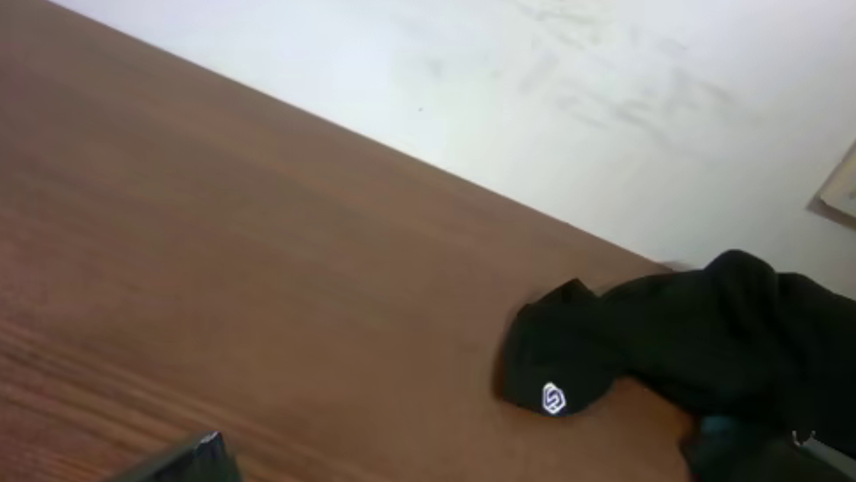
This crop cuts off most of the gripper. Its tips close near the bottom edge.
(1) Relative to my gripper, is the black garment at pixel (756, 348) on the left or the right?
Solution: Right.
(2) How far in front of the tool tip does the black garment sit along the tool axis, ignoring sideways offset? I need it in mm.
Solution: Approximately 297 mm.
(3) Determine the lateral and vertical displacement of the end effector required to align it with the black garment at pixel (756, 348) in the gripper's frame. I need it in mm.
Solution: 196 mm right, 177 mm down.
